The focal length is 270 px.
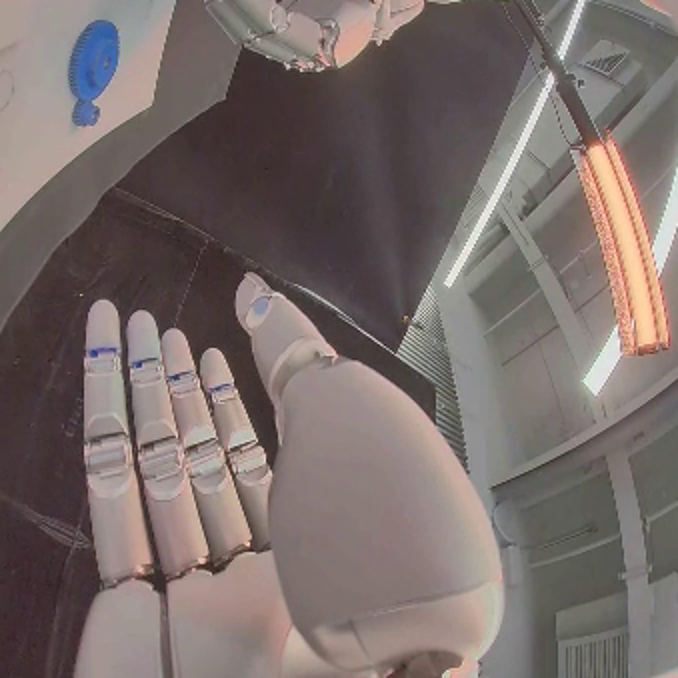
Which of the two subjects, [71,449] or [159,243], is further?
[159,243]

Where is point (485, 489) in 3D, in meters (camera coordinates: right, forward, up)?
(0.961, 1.491, -0.732)

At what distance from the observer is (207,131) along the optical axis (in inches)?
28.46

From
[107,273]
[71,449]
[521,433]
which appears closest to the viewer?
[71,449]

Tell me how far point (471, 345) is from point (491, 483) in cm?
98.5

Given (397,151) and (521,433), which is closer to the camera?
(397,151)

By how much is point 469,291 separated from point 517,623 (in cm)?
258.6

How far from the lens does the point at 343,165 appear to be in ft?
2.869

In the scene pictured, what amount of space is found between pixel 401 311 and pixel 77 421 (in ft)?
3.886

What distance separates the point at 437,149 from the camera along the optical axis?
3.026 feet

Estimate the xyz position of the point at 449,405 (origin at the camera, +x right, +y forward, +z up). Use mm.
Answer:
(687, 1586, -310)

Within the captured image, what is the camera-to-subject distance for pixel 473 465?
1502 millimetres

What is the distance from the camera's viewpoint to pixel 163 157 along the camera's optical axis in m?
0.715

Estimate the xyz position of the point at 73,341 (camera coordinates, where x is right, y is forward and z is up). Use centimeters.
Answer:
(-72.0, 51.0, 2.5)

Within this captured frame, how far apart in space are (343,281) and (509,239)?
99.53 inches

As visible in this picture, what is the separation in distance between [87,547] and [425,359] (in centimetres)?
171.0

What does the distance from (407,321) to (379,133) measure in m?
0.625

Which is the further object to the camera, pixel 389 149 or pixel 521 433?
pixel 521 433

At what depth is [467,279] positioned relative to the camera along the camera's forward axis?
9.878 feet

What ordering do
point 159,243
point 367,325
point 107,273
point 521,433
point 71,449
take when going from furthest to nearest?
point 521,433 > point 367,325 > point 159,243 > point 107,273 > point 71,449

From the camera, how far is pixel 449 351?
1889 millimetres

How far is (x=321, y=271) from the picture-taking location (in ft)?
3.322

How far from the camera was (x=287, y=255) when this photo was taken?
0.963m
